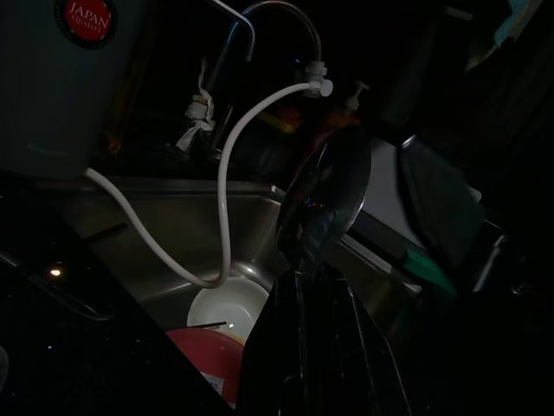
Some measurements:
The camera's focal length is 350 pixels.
Give me the depth of the glossy metal spoon seen at (325, 201). I need it in meters. Digits only. Answer: 0.116
What's the camera depth reading for point (351, 98) (meters)? Digits only. Answer: 0.753
Estimate how far point (104, 82) lies from point (398, 298) in the physical scene. I need it in meters. Digits only. Answer: 0.560
How far is point (312, 32) beyond point (28, 399) as seen from the camera (meters)? Digits only. Answer: 0.382
Which is the closer of the two, point (86, 128) or point (398, 298)? Answer: point (86, 128)
Not the pixel distance, the real one: how far is point (351, 98) from the glossy metal spoon seen at (325, 201) (meters)? Digits only. Answer: 0.693
